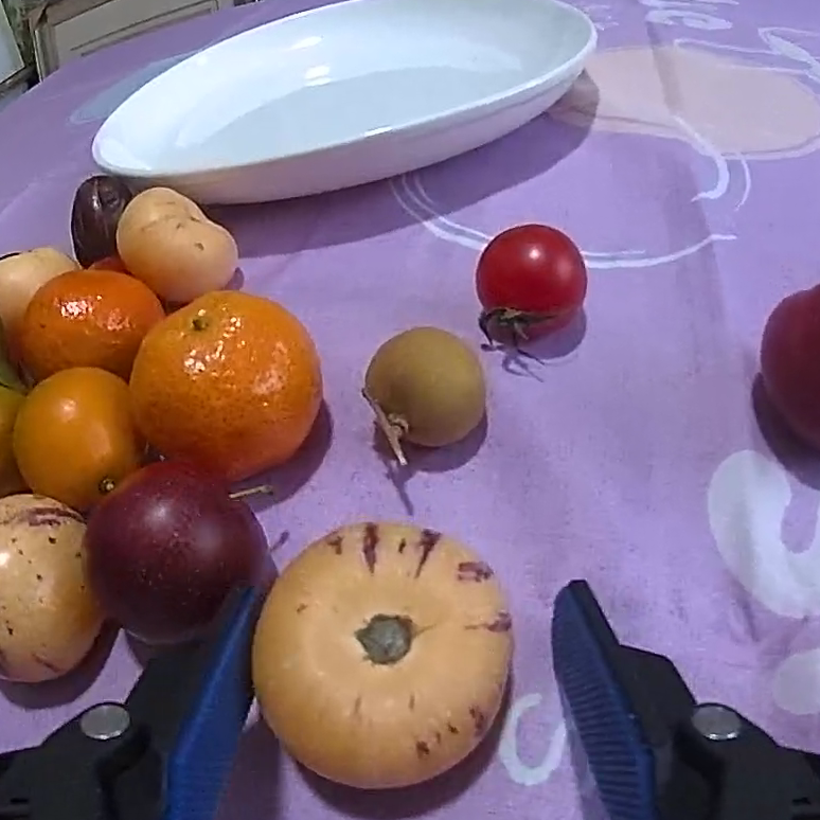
For my lab report, what is the width of the tomato at (532,275)? Roughly is fine.
3 cm.
Who is nearer to the camera, the tomato at (532,275) or the white oval plate at (367,89)?
The tomato.
